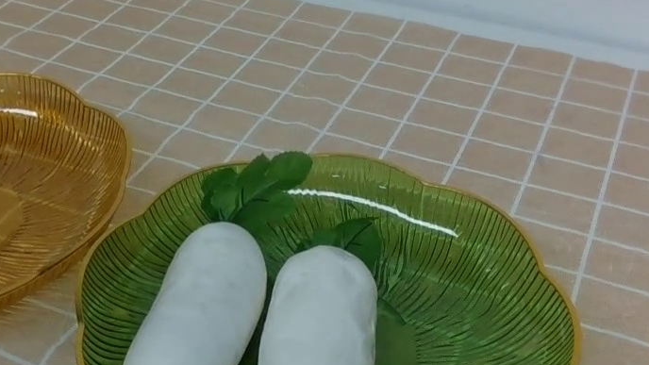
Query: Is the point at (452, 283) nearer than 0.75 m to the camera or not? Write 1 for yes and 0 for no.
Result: 1
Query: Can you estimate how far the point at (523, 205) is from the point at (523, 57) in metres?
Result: 0.201
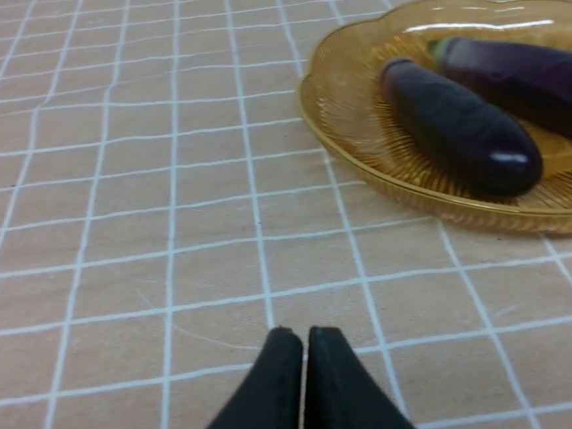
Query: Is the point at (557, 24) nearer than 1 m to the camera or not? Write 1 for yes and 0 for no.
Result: 1
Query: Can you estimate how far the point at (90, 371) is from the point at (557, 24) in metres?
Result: 0.367
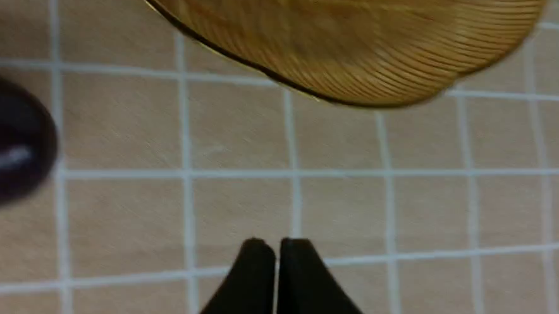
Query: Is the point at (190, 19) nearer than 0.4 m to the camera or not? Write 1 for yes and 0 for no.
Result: 1
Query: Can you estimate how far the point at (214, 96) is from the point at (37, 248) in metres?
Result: 0.089
